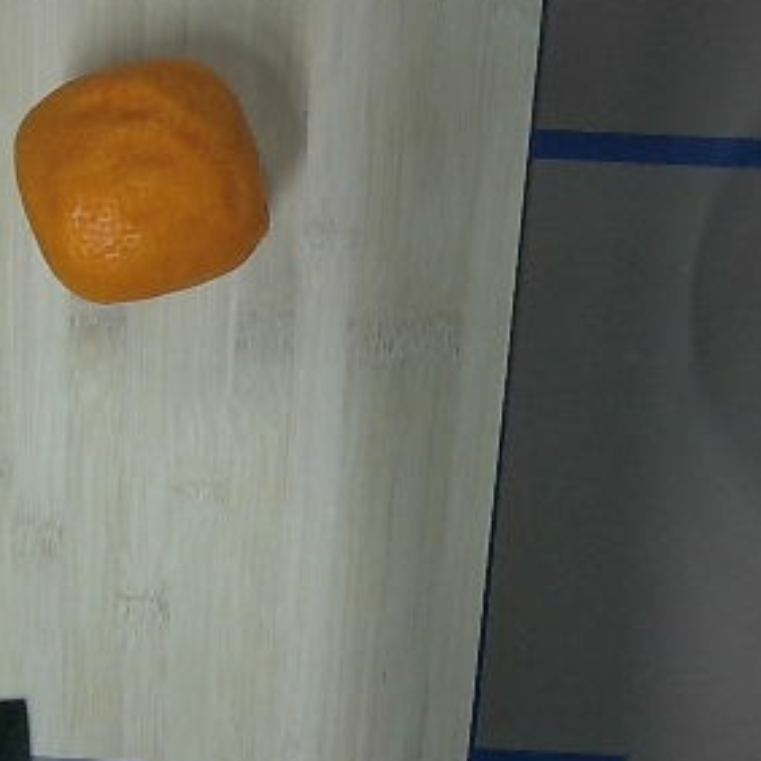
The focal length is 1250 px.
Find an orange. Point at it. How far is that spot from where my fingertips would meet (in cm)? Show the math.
Where the fingertips would meet: at (403, 737), depth ≈ 16.0 cm
Orange: at (133, 160), depth ≈ 34.9 cm
Forward = object depth − fingertip depth = 34.9 − 16.0 = 18.9 cm
Right of the fingertips ≈ -6.1 cm
Down from the fingertips ≈ -9.3 cm
Total distance = √(forward² + right² + down²) = √(18.9² + (-6.1)² + (-9.3)²) = 21.9 cm
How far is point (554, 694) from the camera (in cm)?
47.4
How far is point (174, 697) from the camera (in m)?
0.463
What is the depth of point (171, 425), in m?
0.438
